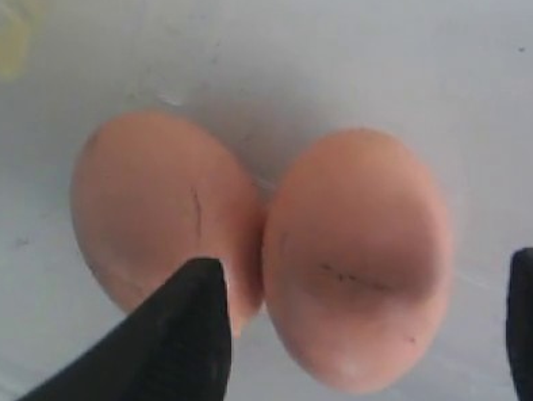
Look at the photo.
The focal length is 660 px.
The estimated width of the brown egg located at (x=357, y=241) is 4 cm.
The distance between the lens and the brown egg located at (x=357, y=241) is 13 cm.
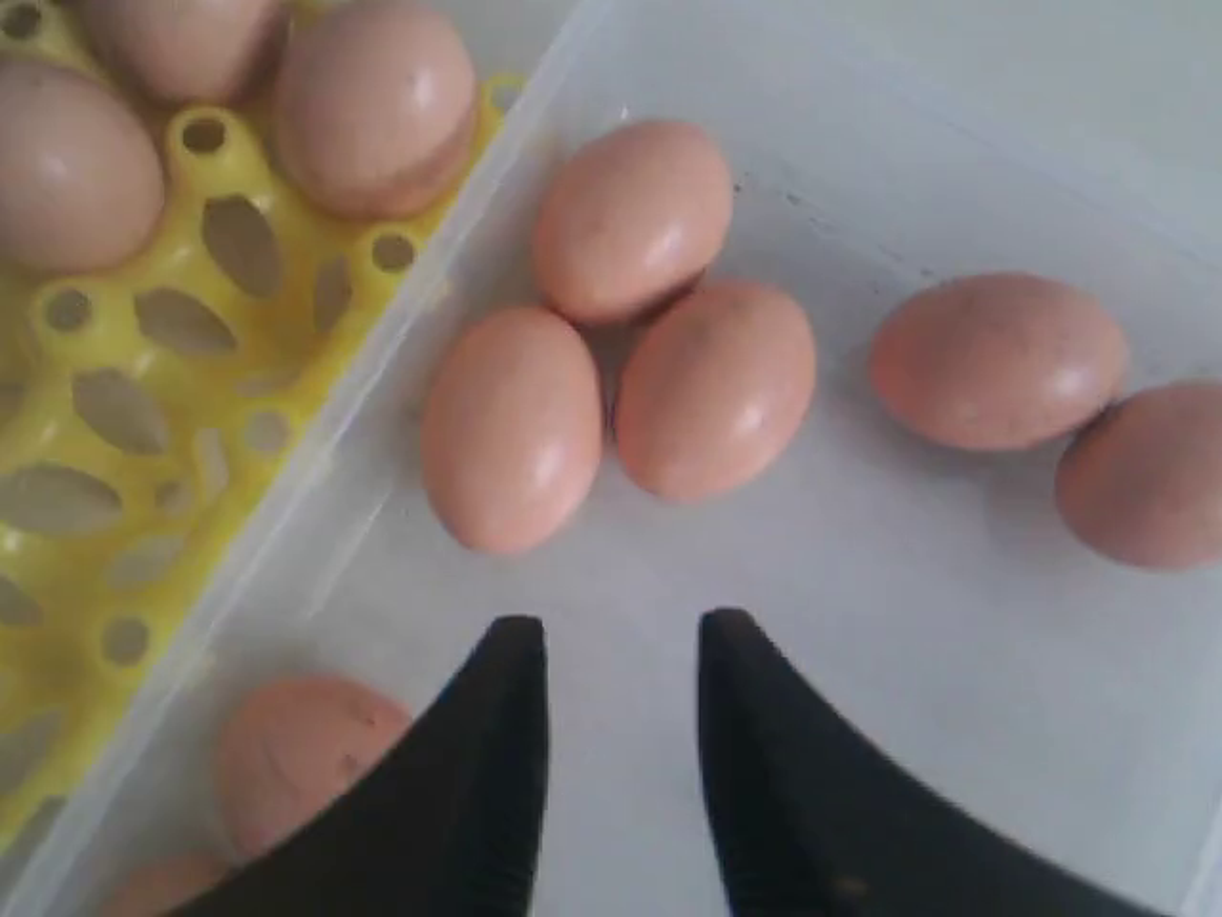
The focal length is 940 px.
The distance between the lens and the brown egg located at (x=634, y=218) is 22 cm.
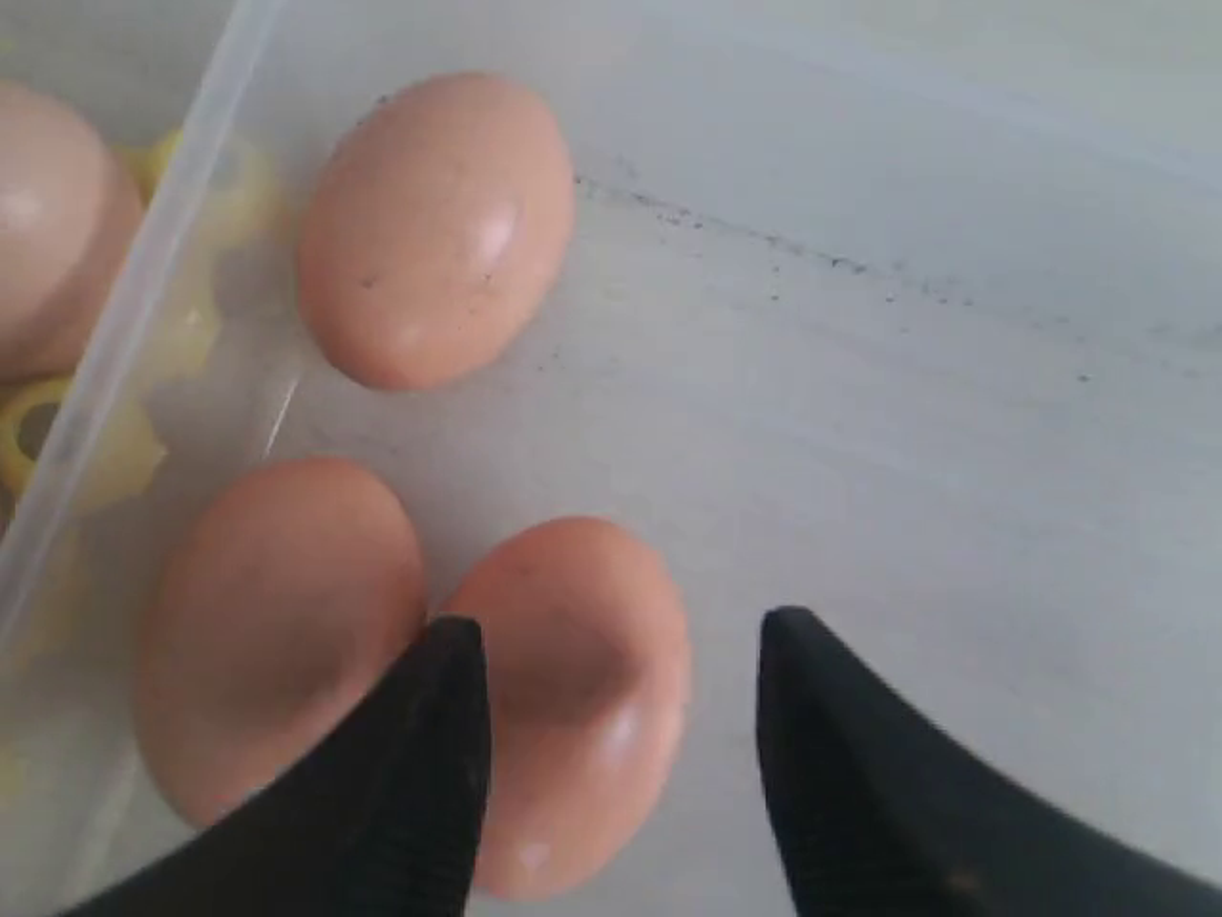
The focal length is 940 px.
The distance between the lens and the brown egg located at (x=440, y=218) is 15 cm.
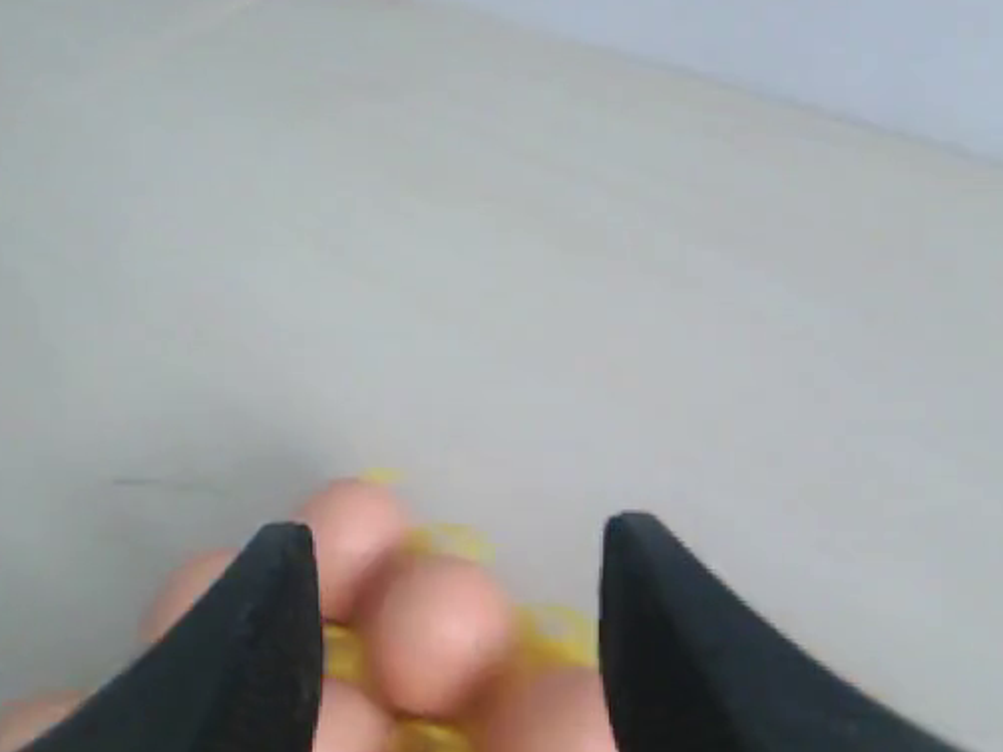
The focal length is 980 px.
The distance between the lens and the brown egg located at (x=436, y=629) is 26 cm.
